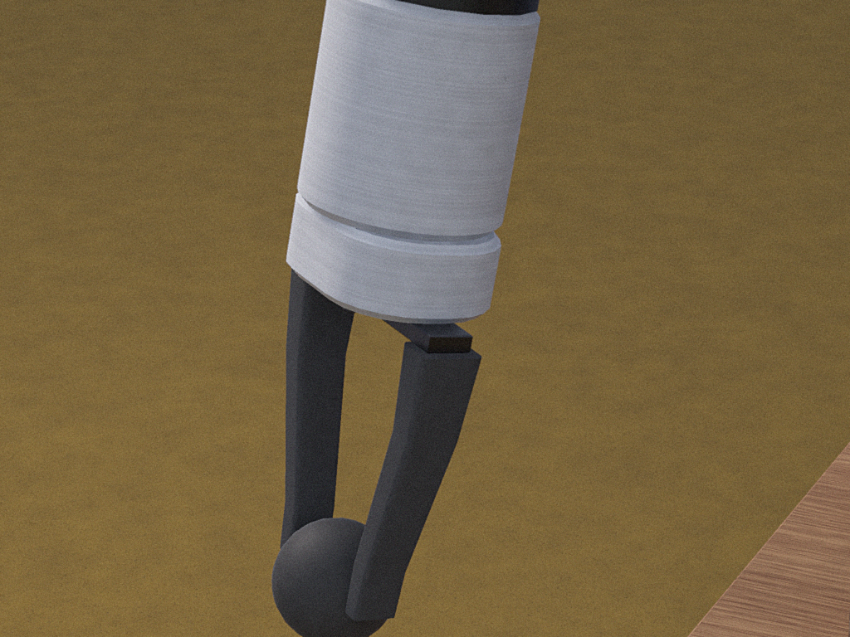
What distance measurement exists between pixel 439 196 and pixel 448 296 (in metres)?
0.032

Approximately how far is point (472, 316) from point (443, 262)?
0.078ft

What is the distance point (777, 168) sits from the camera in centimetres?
417.6

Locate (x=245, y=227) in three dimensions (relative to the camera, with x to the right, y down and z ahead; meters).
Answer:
(-0.288, -0.146, 3.912)

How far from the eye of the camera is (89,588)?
2740 millimetres

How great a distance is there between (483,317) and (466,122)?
278.6cm

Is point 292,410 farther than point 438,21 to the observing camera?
Yes

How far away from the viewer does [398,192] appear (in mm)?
743

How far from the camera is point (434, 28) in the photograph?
728 millimetres

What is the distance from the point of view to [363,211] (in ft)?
2.451

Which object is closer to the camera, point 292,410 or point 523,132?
point 292,410

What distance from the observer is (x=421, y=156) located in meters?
0.740

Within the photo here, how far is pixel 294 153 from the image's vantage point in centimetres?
429.1

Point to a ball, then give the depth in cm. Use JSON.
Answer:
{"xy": [319, 580], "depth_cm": 79.7}

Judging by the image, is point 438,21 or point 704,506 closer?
point 438,21

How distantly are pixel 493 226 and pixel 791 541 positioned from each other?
512mm

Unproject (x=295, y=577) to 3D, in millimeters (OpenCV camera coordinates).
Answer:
(-43, 85, 801)

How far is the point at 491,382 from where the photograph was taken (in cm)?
329.3
